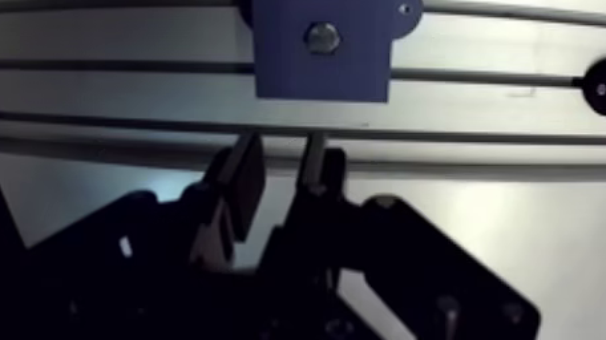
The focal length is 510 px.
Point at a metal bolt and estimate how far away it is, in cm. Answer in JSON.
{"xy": [320, 39], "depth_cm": 26.5}
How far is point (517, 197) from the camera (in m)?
0.392
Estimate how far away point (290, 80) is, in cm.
27.6
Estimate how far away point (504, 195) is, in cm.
39.1
